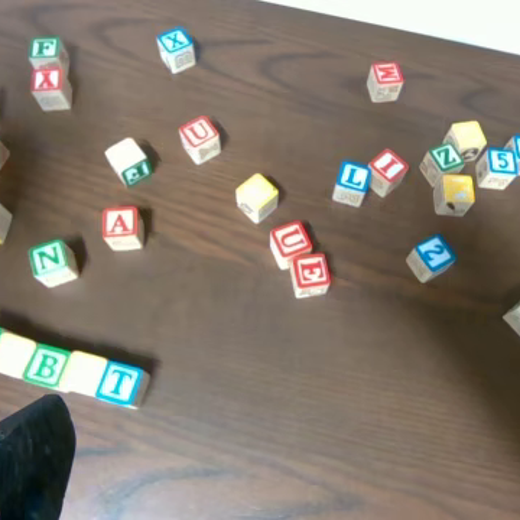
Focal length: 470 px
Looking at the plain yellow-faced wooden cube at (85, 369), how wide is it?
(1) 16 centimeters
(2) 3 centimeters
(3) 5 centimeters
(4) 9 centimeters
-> 2
